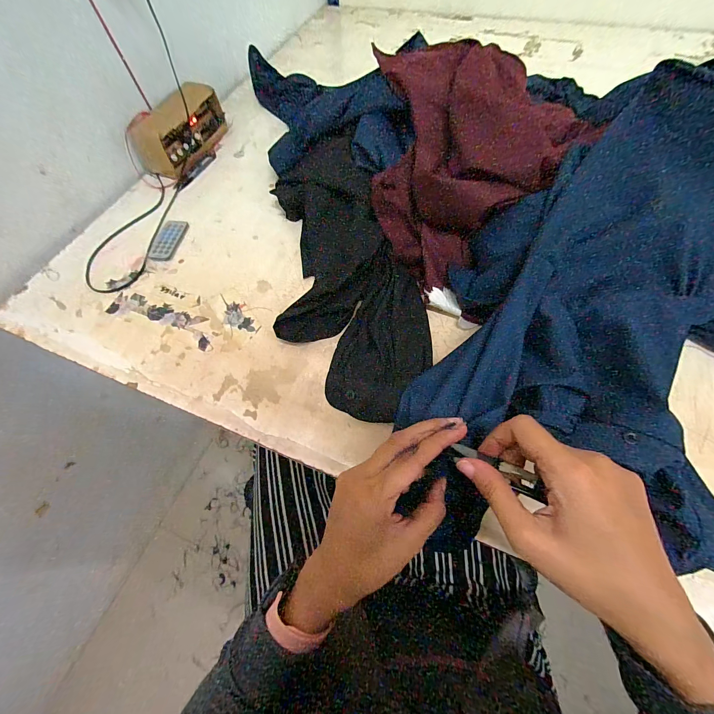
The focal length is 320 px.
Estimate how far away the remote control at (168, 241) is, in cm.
53.5
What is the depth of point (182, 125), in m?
0.571
